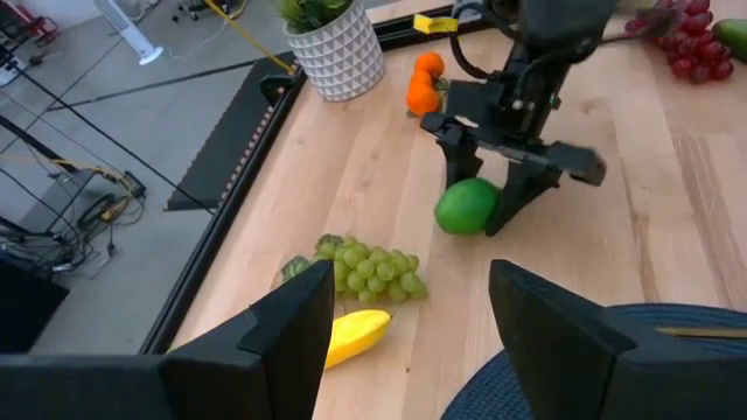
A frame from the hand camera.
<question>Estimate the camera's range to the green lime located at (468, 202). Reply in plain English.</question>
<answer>Measured from the camera, the green lime located at (468, 202) is 35.7 cm away.</answer>
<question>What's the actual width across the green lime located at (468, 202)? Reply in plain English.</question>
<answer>For the green lime located at (468, 202), the width is 4.8 cm.</answer>
